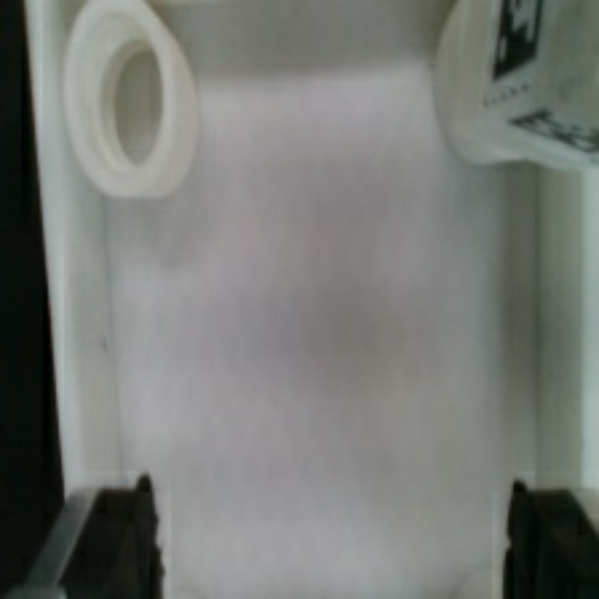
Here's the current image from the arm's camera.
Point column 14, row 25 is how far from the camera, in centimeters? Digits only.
14.5
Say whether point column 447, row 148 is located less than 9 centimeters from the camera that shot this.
no
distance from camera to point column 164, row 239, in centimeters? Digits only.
15.1
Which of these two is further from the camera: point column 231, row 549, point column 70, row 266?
point column 231, row 549
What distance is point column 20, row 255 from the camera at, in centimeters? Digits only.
15.4
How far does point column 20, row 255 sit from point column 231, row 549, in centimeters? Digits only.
9.8
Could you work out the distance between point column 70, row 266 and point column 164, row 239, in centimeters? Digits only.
3.0
